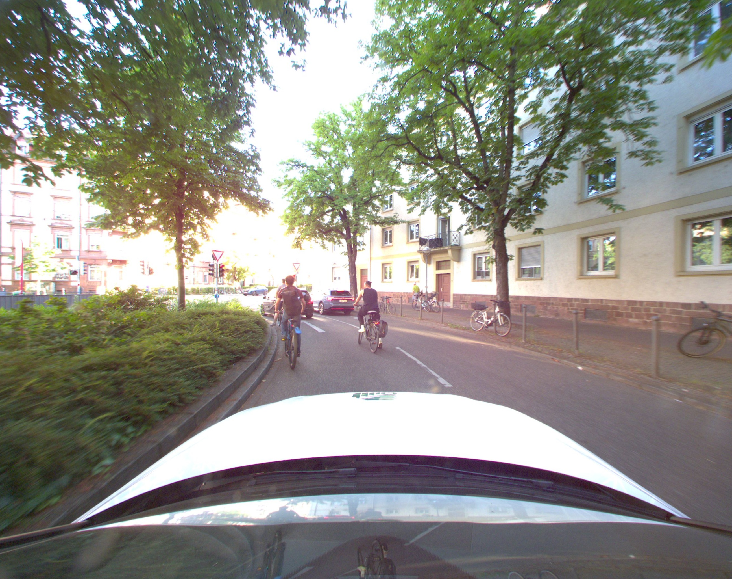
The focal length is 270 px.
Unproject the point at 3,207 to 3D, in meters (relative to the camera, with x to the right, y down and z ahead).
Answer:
(-41.92, -8.97, 31.21)

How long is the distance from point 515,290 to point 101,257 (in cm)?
4569

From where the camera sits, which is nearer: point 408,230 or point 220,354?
point 220,354

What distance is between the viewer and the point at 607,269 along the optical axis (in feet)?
33.8

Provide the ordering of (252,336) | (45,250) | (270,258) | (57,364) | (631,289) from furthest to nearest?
(270,258)
(45,250)
(631,289)
(252,336)
(57,364)

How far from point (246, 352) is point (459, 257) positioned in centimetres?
1498

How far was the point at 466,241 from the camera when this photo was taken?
1707 centimetres

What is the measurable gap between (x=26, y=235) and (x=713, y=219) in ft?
183

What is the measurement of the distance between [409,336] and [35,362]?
25.0 ft

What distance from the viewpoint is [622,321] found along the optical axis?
9.58 metres

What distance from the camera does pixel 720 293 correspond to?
7357mm

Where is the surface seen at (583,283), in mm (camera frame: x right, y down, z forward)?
(8516, -177, 10983)

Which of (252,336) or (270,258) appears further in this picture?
(270,258)

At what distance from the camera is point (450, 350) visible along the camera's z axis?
683cm

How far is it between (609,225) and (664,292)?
2.89 m

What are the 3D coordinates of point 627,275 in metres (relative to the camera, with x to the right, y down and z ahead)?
(8.91, -0.41, 9.51)

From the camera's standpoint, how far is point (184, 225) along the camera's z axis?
9.57 meters

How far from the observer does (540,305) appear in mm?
12699

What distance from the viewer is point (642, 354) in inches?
231

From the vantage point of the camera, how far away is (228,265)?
47.9m

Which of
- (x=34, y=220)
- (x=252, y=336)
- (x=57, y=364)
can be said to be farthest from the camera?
(x=34, y=220)

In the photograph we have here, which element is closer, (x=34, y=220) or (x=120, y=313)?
(x=120, y=313)

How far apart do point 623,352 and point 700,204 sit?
5410 mm
